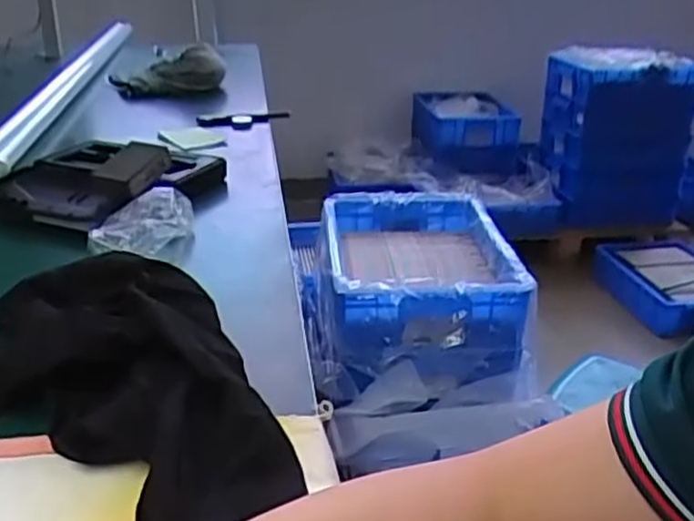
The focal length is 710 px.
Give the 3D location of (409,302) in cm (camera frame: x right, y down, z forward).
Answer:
(9.2, 6.3, 105.3)

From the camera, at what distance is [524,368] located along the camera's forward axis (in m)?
1.12

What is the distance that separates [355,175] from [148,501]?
2199 millimetres

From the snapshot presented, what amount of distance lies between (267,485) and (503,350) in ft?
2.63

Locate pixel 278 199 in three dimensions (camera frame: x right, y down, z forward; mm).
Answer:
(-71, -63, 739)

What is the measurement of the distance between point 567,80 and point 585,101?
0.415ft

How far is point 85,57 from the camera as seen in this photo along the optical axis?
1549 millimetres

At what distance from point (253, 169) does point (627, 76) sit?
146.0cm

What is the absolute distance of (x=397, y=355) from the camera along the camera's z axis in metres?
1.09

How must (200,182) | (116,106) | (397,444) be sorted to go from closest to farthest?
(200,182)
(397,444)
(116,106)

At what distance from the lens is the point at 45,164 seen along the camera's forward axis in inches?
31.06

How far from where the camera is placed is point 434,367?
1.10 metres

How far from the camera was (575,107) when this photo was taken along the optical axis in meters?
2.01

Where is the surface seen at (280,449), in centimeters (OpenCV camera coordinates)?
(-3.3, 9.6, 36.0)

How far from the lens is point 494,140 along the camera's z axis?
2.29 m

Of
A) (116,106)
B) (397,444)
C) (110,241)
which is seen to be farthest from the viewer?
(116,106)

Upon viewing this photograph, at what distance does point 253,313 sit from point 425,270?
80.2cm

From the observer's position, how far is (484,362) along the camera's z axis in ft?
3.62

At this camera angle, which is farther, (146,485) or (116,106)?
(116,106)

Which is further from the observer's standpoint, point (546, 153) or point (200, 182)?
point (546, 153)

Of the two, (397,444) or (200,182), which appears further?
(397,444)

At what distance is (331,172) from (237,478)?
8.232 feet

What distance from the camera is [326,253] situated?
4.559ft
